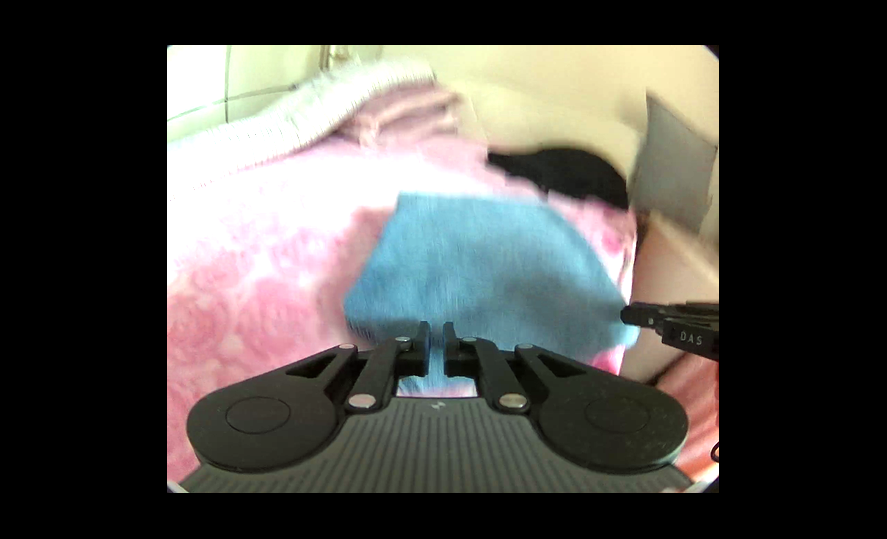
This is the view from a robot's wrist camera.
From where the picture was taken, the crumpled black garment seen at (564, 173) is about 22.0 inches away.
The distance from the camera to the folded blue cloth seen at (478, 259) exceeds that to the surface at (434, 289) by 1.1 inches.
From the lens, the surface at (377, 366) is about 3.1 inches away.
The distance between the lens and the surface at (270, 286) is 9.3 inches.
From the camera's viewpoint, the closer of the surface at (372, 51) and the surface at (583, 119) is the surface at (583, 119).
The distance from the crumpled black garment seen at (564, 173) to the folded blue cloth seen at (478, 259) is 19.5 inches.
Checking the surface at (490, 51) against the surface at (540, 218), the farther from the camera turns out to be the surface at (490, 51).
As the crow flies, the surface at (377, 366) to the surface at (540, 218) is 10.7 inches.
